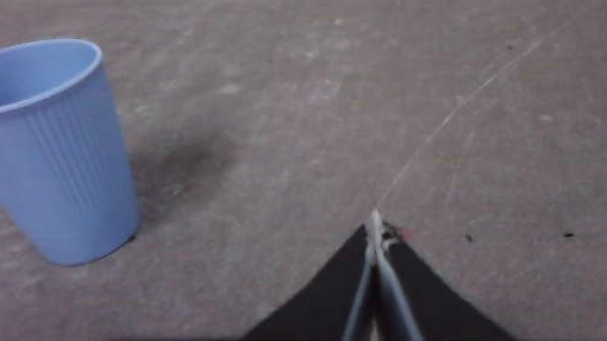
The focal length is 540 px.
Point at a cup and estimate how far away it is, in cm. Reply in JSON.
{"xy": [52, 150], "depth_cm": 25.4}
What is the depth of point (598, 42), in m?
0.47
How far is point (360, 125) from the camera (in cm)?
40.0
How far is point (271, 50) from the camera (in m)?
0.53
